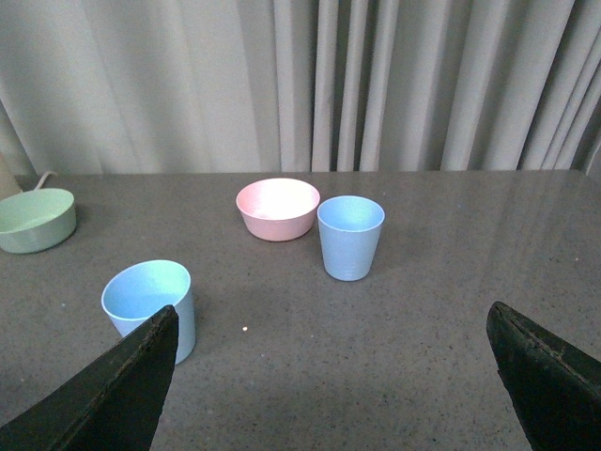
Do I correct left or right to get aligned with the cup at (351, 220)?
Right, no doubt.
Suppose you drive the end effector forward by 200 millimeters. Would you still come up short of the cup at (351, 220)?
yes
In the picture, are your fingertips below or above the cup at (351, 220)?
The fingertips appear below the cup at (351, 220) in the picture.
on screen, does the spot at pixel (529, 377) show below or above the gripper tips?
In the image, the spot at pixel (529, 377) is below the gripper tips.
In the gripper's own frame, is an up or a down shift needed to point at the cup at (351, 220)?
Move the gripper down.
